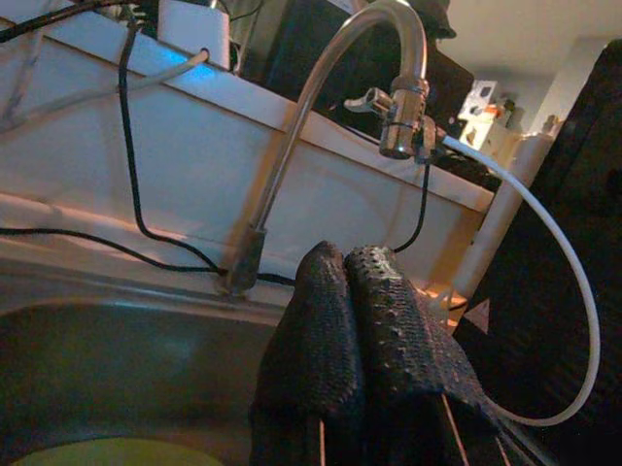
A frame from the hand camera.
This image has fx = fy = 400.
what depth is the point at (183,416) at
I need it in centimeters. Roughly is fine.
I'd say 44 cm.
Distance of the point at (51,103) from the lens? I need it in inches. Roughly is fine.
Close to 14 in.
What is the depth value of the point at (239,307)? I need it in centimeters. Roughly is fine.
About 45 cm.
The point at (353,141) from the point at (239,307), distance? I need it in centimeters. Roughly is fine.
approx 24 cm
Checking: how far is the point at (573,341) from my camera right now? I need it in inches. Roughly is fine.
That's 16 in.
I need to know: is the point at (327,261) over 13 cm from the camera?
Nope.
